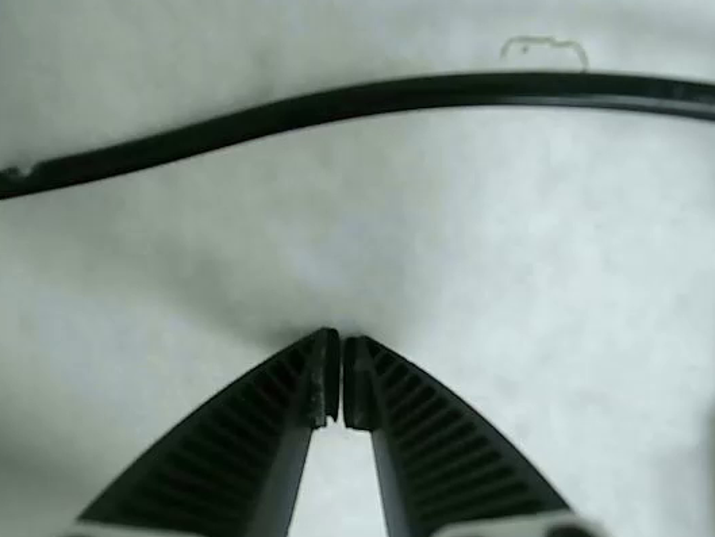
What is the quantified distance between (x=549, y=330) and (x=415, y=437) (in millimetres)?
38

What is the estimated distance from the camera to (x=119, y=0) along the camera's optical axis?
0.309ft

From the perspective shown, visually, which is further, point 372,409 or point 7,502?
point 7,502

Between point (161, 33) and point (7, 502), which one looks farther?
point (7, 502)

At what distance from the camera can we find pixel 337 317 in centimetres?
11.8

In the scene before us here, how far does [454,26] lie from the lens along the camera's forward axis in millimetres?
93

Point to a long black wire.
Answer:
(377, 99)

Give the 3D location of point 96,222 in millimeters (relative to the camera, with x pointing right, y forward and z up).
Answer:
(-47, 112, 8)

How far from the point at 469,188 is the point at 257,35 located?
0.042 m

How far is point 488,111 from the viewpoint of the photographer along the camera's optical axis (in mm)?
99

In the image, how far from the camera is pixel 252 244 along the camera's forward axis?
11.2 centimetres

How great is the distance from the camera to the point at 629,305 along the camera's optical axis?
4.50 inches

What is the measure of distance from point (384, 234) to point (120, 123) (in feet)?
0.159

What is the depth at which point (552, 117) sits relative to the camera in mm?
99

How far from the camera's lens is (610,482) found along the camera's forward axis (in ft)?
0.443

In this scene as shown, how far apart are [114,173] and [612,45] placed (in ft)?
0.274

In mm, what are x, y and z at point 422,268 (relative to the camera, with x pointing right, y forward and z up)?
(12, 113, 0)
